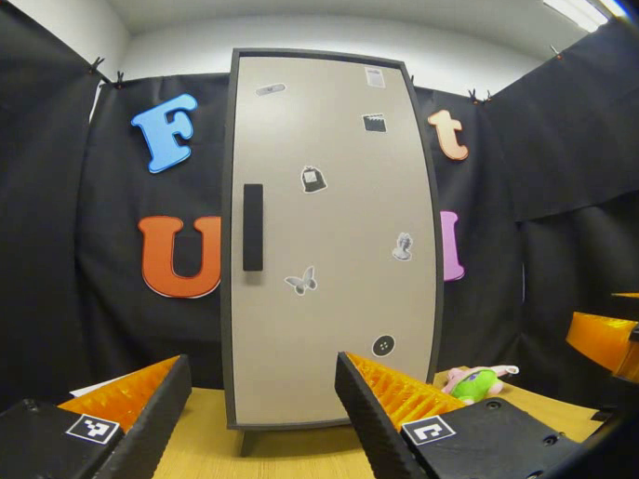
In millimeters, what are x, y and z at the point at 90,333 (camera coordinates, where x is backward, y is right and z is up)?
(-730, -740, -375)

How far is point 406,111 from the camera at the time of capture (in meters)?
0.555

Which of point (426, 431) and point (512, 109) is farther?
point (512, 109)

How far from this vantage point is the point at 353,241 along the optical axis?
0.497 metres

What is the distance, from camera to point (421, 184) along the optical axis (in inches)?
21.12

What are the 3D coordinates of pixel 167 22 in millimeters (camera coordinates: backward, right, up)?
(-1445, -1051, 1862)

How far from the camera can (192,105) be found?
0.977m

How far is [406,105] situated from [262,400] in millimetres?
699

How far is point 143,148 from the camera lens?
898 mm

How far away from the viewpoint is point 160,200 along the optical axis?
862 mm

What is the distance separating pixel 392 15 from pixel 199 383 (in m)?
2.651

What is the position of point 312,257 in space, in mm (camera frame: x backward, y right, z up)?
(-477, -11, -32)

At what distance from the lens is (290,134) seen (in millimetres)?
492

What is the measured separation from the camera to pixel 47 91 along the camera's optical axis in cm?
56.7

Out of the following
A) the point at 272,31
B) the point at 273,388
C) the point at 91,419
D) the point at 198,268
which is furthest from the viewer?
the point at 272,31

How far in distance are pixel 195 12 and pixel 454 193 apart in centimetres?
218.5

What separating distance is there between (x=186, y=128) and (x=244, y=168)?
2.250 feet

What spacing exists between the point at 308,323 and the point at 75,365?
83.0 centimetres

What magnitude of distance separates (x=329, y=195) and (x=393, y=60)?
434 mm

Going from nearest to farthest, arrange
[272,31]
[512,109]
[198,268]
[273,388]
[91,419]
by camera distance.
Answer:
1. [91,419]
2. [273,388]
3. [198,268]
4. [512,109]
5. [272,31]

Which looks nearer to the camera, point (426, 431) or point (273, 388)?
point (426, 431)

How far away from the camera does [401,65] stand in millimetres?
576

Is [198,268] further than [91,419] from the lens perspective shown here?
Yes
